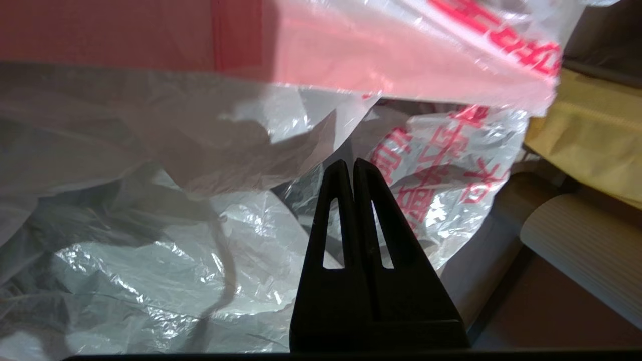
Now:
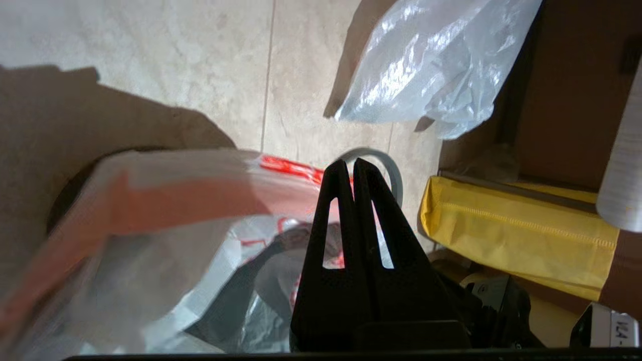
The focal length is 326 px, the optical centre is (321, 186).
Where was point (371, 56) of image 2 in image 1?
out of view
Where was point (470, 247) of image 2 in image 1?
[577, 161]
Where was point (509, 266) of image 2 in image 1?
[625, 191]
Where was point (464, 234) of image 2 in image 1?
[574, 144]
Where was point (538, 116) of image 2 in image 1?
out of view
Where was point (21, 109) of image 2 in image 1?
out of view
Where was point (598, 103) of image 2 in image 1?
out of view
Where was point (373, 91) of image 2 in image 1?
out of view
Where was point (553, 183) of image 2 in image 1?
out of view
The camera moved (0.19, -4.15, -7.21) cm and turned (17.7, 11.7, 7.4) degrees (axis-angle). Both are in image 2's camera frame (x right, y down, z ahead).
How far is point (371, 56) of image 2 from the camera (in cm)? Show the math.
Match in image 1: out of view, so can't triangulate
Depth by eye ≈ 51.1 cm
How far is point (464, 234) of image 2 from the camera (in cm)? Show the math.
Match in image 1: (574, 144)
Lens distortion: small
Corrected for the turn = (574, 144) rotated by (-17.7, -11.7, -7.4) degrees = (480, 220)
Disparity in x = 480 - 464 = 16 px
Pixels from centre = 480 - 321 = 159 px
Depth = (focal length × move right - pixels from centre × move ahead) / disparity = (326 × 0.19 - 159 × (-7.21)) / 16 = (61.94 - (-1146.39)) / 16 = 1208.33 / 16 = 75.5 cm
